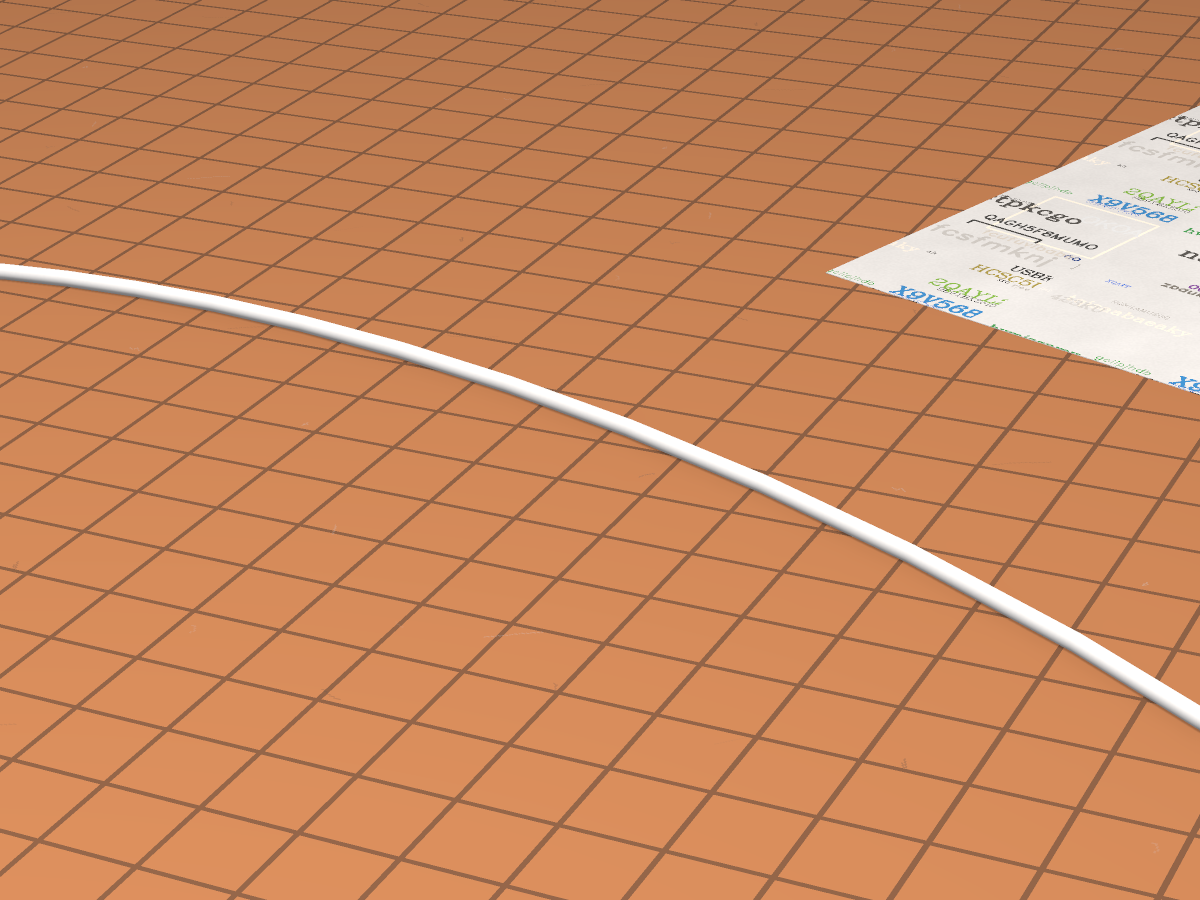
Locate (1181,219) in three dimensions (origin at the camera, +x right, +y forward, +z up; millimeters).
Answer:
(162, 823, 64)

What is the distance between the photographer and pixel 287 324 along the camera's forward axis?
768 millimetres

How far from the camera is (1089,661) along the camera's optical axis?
60.3 cm

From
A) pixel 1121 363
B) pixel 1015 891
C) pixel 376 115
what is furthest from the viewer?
pixel 376 115

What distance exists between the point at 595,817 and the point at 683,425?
173 millimetres

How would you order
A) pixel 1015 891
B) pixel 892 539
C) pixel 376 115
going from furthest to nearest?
pixel 376 115 > pixel 892 539 > pixel 1015 891

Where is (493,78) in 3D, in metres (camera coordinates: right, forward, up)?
(-0.034, 0.949, 0.119)

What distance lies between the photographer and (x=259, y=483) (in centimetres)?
69.0

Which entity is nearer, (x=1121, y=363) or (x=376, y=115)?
(x=1121, y=363)

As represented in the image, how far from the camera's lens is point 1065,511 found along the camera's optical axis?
2.184 feet

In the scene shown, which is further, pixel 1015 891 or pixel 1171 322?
pixel 1171 322

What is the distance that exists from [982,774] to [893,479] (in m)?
0.128

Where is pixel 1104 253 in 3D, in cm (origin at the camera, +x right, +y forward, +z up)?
(13.7, 80.2, 5.3)

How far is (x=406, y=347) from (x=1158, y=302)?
0.196 m

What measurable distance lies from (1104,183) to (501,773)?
1.150 ft

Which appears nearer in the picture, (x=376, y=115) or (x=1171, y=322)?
(x=1171, y=322)

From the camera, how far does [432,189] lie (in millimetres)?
860

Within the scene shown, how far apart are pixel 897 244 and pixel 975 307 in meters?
0.048

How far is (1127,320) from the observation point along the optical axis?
761 millimetres

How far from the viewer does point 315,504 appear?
679mm

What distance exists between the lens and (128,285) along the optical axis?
0.791 m

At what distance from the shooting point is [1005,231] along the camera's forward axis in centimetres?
81.8

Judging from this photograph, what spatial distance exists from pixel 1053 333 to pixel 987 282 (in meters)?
0.037
